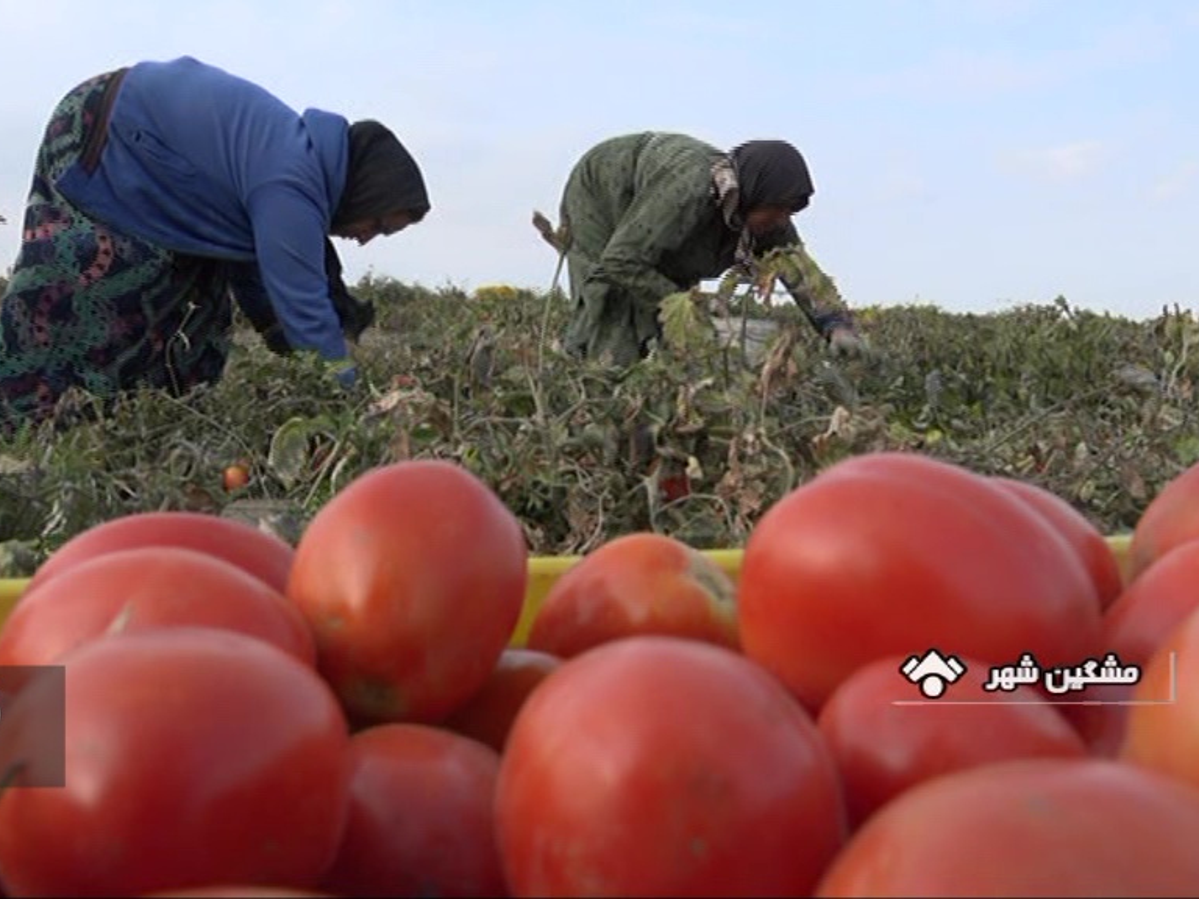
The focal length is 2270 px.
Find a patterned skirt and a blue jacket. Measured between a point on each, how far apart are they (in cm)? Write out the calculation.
Patterned skirt: pixel (96, 297), depth ≈ 493.3 cm
Blue jacket: pixel (224, 184), depth ≈ 485.7 cm
Gap in the image plane ≈ 37.0 cm
Depth gap = 493.3 - 485.7 = 7.6 cm
Straight-line distance = √(gap in the image plane² + depth gap²) = √(37.0² + 7.6²) = 37.8 cm
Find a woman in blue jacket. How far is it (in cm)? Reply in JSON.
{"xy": [188, 236], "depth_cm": 492.8}
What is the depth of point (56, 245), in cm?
487.6
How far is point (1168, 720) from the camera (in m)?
2.347
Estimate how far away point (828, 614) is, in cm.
241.2
